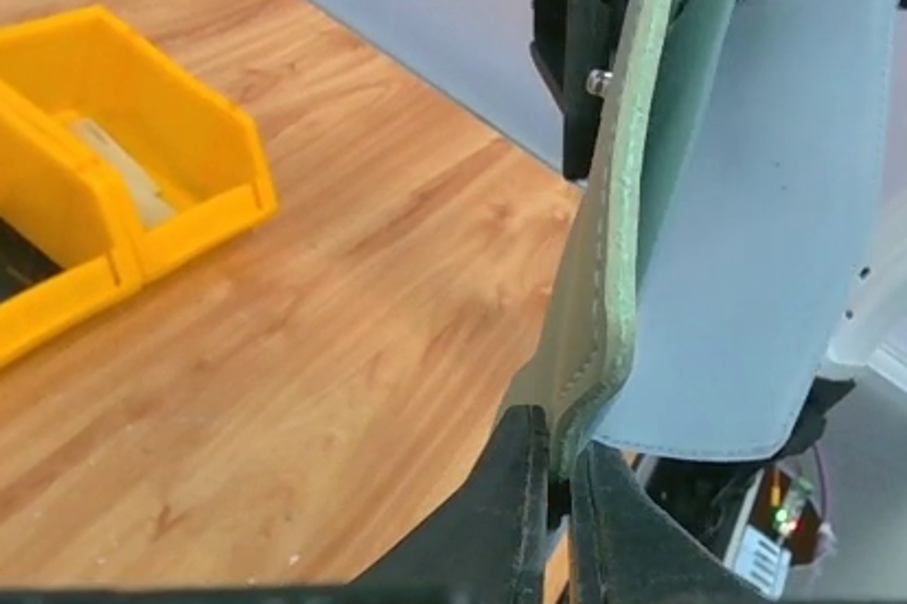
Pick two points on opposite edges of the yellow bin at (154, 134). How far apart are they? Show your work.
Real size ~ 18.4 cm
Edge pixels: (43, 19), (232, 235)
Apparent size = sqrt((232 - 43)**2 + (235 - 19)**2) = 287 px
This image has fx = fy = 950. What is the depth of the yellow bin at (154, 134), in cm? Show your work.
Depth = focal length * real size / apparent size = 950 * 18.4 / 287 = 60.9 cm
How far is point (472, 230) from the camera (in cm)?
78.2
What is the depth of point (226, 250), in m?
0.65
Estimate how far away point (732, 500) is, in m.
0.70
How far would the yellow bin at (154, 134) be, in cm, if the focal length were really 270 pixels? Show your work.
Depth = focal length * real size / apparent size = 270 * 18.4 / 287 = 17.3 cm
